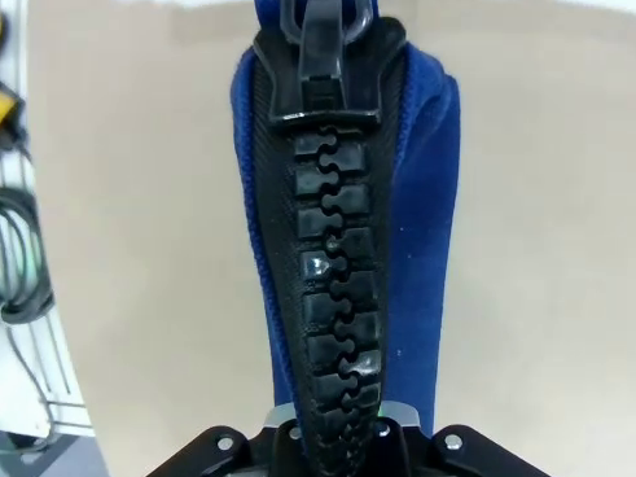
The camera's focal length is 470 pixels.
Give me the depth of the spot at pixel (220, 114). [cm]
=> About 26.0 centimetres.
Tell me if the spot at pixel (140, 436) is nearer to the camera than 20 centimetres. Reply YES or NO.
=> NO.
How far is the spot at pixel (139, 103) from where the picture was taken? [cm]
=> Depth: 26.1 centimetres.
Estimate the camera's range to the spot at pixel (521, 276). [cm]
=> Roughly 27.4 centimetres.
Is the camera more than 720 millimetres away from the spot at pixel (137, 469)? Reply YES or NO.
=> NO.
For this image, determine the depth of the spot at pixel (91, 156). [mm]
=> About 272 millimetres.
